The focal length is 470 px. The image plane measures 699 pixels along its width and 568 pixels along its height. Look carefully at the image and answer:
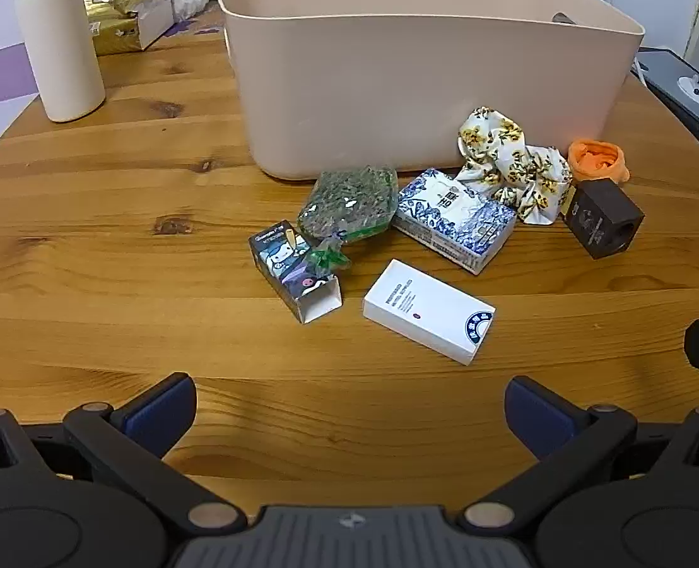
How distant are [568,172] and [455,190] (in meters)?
0.07

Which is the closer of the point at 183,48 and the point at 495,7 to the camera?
the point at 495,7

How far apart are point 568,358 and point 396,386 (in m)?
0.09

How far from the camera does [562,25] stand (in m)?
0.22

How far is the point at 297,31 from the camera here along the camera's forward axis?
209 mm

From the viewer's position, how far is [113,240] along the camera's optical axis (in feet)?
0.88

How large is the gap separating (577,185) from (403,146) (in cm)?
11.3

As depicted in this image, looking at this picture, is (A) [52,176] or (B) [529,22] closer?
(B) [529,22]

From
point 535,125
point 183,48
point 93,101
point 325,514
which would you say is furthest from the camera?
point 183,48

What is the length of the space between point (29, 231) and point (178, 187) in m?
0.12

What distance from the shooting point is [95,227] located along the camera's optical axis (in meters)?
0.28

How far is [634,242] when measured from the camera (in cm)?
27.7

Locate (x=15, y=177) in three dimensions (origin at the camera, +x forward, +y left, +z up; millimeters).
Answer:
(317, 282, 87)

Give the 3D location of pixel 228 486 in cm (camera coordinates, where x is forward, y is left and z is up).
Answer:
(17.7, 5.0, -8.4)

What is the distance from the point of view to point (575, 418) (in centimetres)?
9.6

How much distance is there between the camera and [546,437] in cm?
10.9

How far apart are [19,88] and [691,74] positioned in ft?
3.76

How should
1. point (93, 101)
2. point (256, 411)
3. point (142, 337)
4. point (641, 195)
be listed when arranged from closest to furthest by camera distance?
1. point (256, 411)
2. point (142, 337)
3. point (641, 195)
4. point (93, 101)

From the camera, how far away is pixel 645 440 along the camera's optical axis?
0.268 ft

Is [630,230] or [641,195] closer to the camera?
[630,230]

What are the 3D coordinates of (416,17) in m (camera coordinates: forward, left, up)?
(0.211, -0.034, 0.135)

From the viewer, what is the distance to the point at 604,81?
0.26 m

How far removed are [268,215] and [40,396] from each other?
0.17 m
